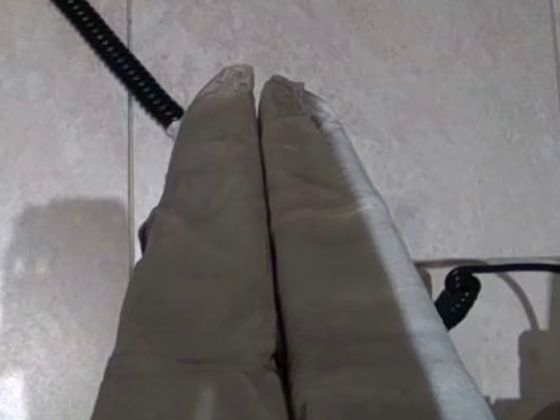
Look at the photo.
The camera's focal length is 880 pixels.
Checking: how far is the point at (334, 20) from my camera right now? 688 mm or so.
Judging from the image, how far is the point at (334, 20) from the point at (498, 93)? Roughly 137 mm.
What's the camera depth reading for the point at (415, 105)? Somewhere near 688 mm.
